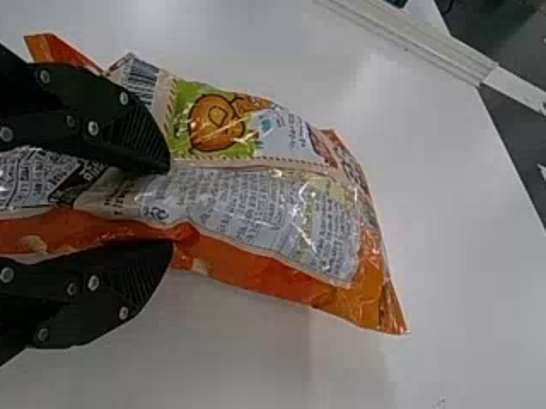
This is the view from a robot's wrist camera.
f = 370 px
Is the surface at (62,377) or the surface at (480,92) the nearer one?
surface at (62,377)
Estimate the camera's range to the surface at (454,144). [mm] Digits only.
444
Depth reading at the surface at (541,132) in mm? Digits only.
2816
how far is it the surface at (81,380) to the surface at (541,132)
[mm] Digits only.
3507
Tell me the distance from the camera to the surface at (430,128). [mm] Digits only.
444
